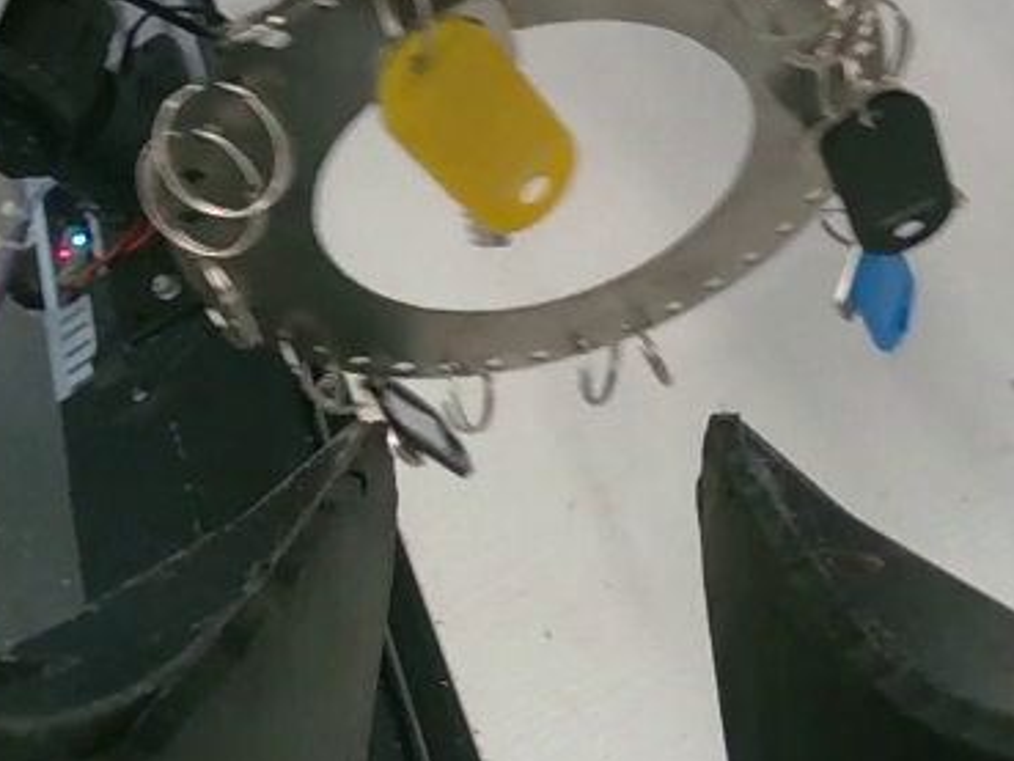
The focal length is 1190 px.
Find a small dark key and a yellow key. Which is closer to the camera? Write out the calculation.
Small dark key: at (883, 149), depth ≈ 21.3 cm
Yellow key: at (479, 127), depth ≈ 18.8 cm
Depths: 18.8 < 21.3
Closer to the camera: yellow key
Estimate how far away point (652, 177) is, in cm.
51.7
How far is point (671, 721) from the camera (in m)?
0.41
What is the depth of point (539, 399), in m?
0.49
